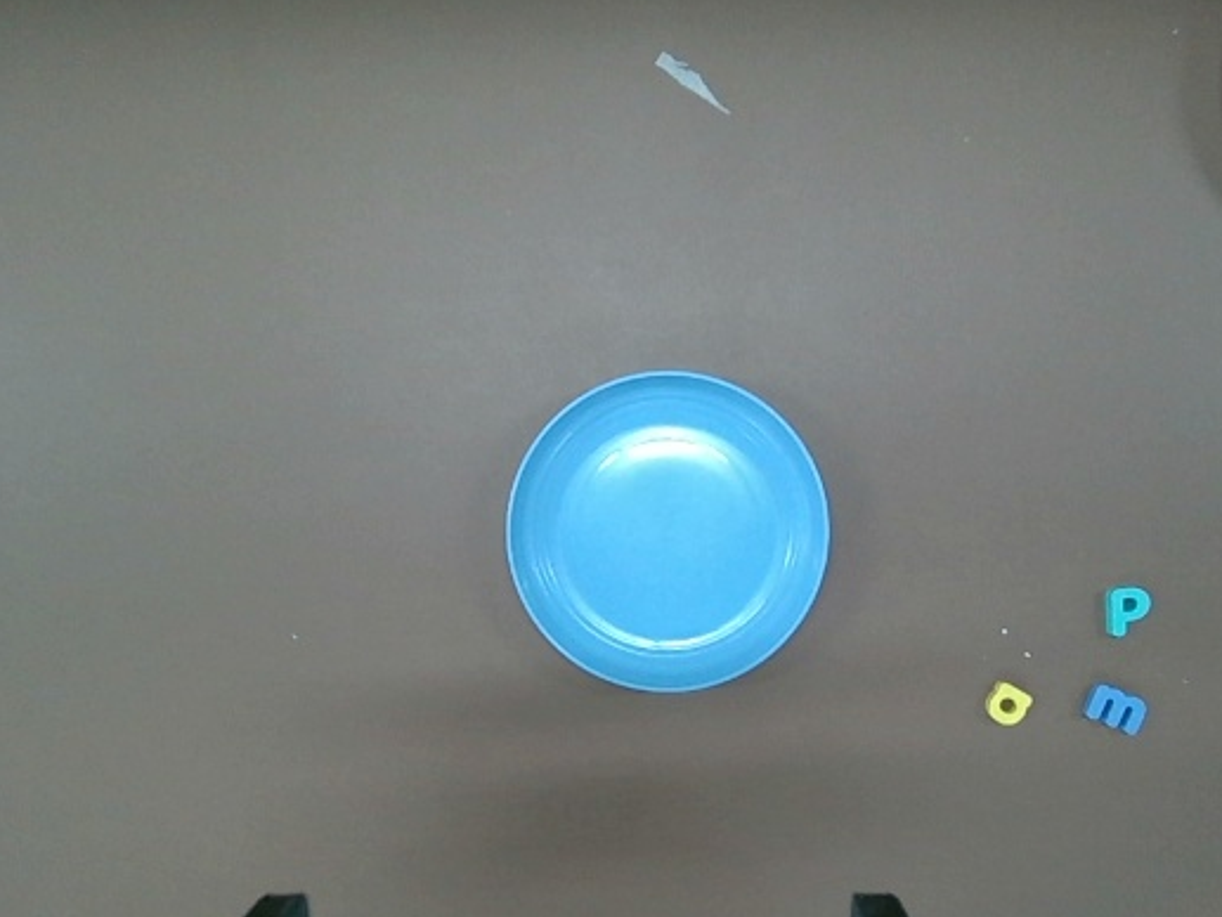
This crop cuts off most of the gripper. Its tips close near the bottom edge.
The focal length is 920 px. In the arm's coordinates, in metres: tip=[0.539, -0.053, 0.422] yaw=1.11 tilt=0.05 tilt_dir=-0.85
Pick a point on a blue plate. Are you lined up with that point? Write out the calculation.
Blue plate: at (667, 509)
Spot straight below the gripper: (639, 574)
Error right in the image ≈ 0.019 m
Error up in the image ≈ 0.041 m
Image right, in the arm's axes = (cos(yaw), sin(yaw)) = (cos(1.11), sin(1.11)) = (0.445, 0.896)
Image up, in the arm's axes = (-sin(yaw), cos(yaw)) = (-0.896, 0.445)
Move = error right × image right + error up × image up = 0.019 × (0.445, 0.896) + 0.041 × (-0.896, 0.445) = (-0.028, 0.035) m
Target = tip + move = (0.539, -0.053) + (-0.028, 0.035) = (0.511, -0.018) m
Length of the move = √((-0.028)² + 0.035²) = 0.045 m
Lined up (within 0.02 m)? 0.045 ≥ 0.02, so no
